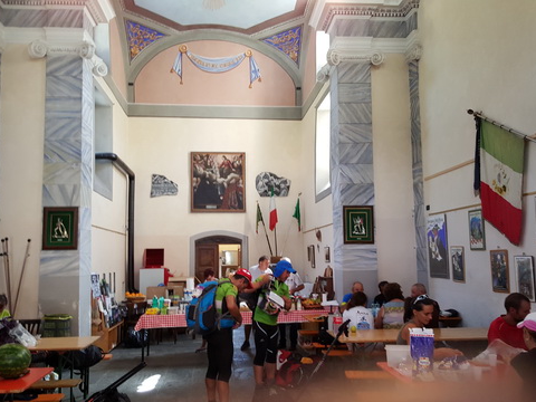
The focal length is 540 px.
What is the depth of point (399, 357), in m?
4.738
